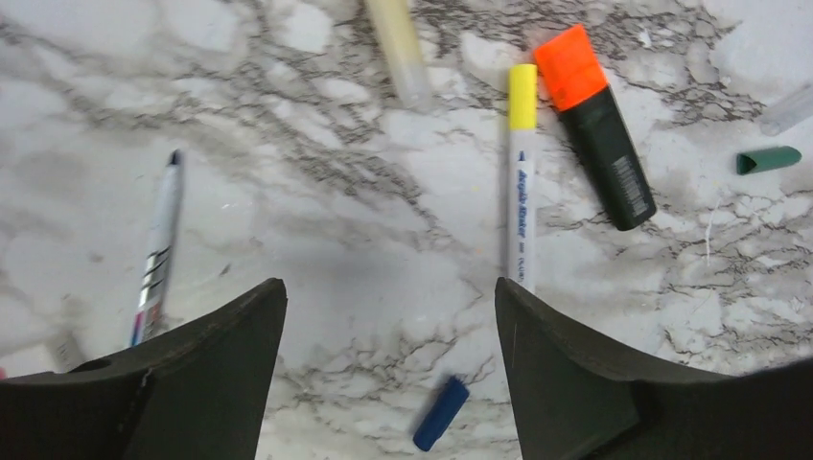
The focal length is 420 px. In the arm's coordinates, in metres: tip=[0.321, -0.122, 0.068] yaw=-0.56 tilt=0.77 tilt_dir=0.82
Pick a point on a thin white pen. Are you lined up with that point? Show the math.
Thin white pen: pixel (171, 192)
Going straight down, the gripper lands at: (373, 259)
Offset right in the picture ≈ -0.091 m
Offset up in the picture ≈ 0.034 m
Picture right, in the arm's axes = (cos(yaw), sin(yaw)) = (cos(-0.56), sin(-0.56)) = (0.847, -0.531)
Picture up, in the arm's axes = (-sin(yaw), cos(yaw)) = (0.531, 0.847)
Move = offset right * picture right + offset up * picture up = -0.091 * (0.847, -0.531) + 0.034 * (0.531, 0.847) = (-0.059, 0.077) m
New position = tip + move = (0.321, -0.122) + (-0.059, 0.077) = (0.262, -0.045) m
Length of the move = sqrt((-0.059)^2 + 0.077^2) = 0.097 m
Lined up (within 0.02 m)? 0.097 >= 0.02, so no
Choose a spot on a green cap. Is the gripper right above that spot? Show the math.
Green cap: pixel (780, 157)
Going straight down, the gripper lands at: (373, 259)
Offset right in the picture ≈ 0.226 m
Offset up in the picture ≈ 0.052 m
Picture right, in the arm's axes = (cos(yaw), sin(yaw)) = (cos(-0.56), sin(-0.56)) = (0.847, -0.531)
Picture up, in the arm's axes = (-sin(yaw), cos(yaw)) = (0.531, 0.847)
Move = offset right * picture right + offset up * picture up = 0.226 * (0.847, -0.531) + 0.052 * (0.531, 0.847) = (0.219, -0.076) m
New position = tip + move = (0.321, -0.122) + (0.219, -0.076) = (0.540, -0.198) m
Length of the move = sqrt(0.219^2 + (-0.076)^2) = 0.232 m
Lined up (within 0.02 m)? 0.232 >= 0.02, so no
